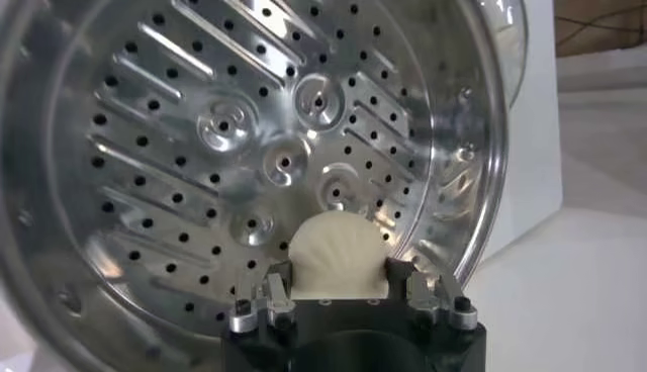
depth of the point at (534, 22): 541 mm
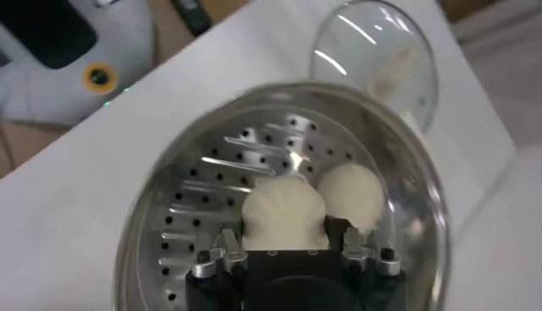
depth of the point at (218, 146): 270 mm
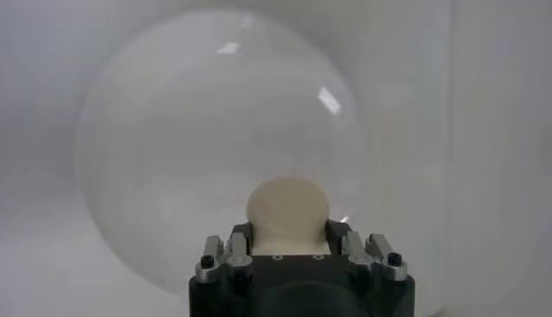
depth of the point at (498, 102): 386 mm
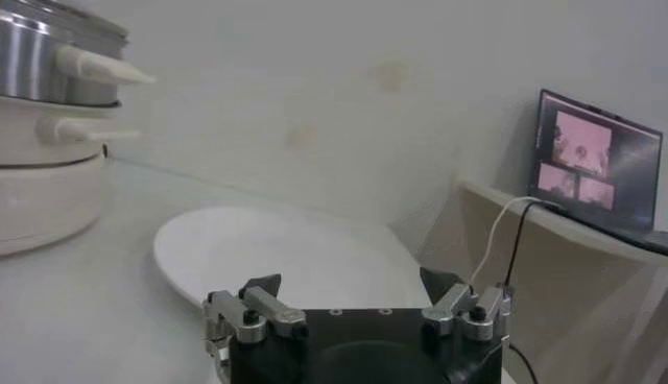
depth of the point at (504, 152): 840 mm
